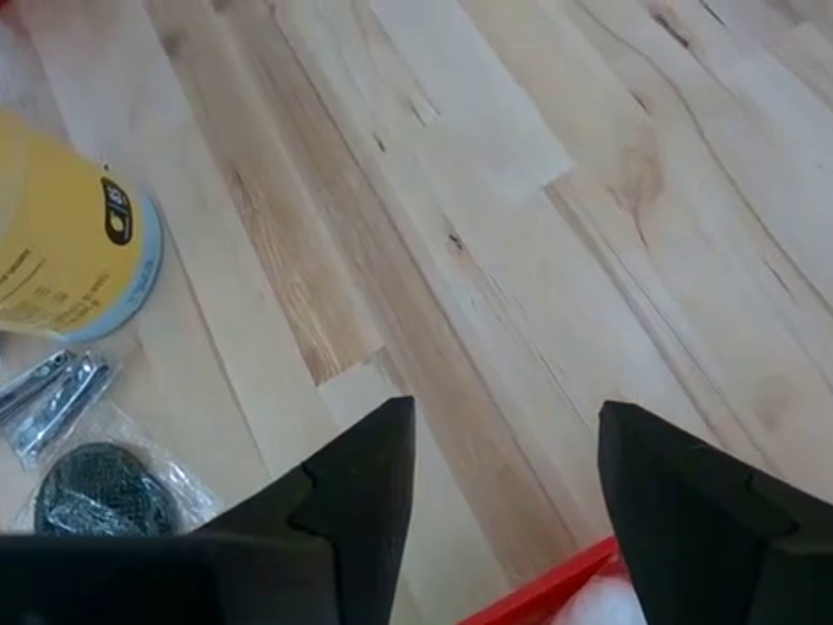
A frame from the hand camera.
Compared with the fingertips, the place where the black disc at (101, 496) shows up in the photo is lower.
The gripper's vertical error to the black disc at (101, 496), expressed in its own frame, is 14cm down.
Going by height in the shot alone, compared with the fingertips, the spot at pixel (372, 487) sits lower.
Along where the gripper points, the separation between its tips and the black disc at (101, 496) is 16cm.
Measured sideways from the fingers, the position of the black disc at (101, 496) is 20cm to the left.
